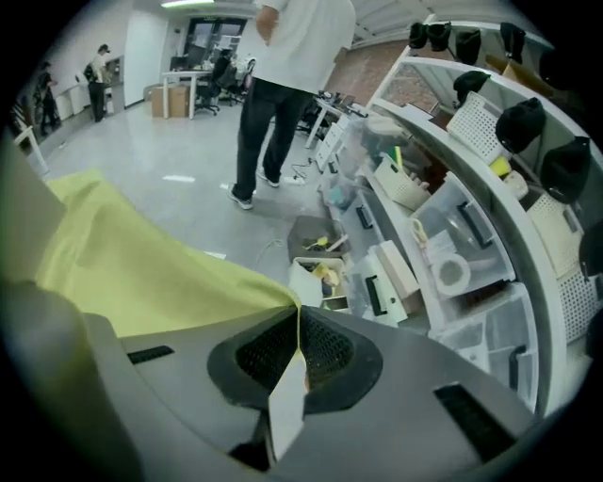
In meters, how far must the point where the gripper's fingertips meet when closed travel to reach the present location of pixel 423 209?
0.680

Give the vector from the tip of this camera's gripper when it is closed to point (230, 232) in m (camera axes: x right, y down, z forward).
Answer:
(-0.453, -0.081, 0.753)

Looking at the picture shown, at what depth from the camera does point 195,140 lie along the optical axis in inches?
47.94

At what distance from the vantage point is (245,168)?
0.791 m

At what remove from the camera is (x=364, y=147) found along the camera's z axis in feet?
2.660

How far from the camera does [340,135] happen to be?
1.374m

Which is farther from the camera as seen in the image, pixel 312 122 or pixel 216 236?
pixel 312 122

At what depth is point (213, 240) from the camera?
79.7cm

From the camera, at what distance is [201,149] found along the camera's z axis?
1.170 metres

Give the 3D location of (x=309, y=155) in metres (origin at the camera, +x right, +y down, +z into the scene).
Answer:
(0.103, -1.088, 1.740)

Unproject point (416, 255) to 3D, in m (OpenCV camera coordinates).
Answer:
(0.461, 0.073, 0.477)

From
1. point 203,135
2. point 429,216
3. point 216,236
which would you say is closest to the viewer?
point 429,216

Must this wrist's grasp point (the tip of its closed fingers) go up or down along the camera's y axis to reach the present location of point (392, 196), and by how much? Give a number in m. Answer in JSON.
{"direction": "up", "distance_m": 0.267}

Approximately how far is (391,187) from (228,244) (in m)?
0.984

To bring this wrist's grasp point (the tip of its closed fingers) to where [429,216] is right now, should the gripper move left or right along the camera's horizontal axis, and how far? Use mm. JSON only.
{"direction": "right", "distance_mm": 536}

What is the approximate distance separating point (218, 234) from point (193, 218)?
0.219m

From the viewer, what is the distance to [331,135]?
1553 millimetres

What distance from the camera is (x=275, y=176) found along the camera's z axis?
112.9 centimetres

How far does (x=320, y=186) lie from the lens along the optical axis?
4.606 feet

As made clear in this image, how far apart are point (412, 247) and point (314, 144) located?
2.173 m

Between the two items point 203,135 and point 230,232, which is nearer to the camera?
point 230,232

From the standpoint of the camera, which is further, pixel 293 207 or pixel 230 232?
pixel 293 207

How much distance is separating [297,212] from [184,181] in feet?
3.221

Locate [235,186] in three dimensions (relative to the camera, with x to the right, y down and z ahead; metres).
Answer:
(-0.469, -0.356, 0.917)

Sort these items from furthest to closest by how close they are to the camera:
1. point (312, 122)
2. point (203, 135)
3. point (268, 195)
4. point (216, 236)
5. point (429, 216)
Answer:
point (312, 122)
point (203, 135)
point (268, 195)
point (216, 236)
point (429, 216)

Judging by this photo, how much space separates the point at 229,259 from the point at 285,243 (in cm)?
37.2

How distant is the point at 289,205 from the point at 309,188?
13.81 inches
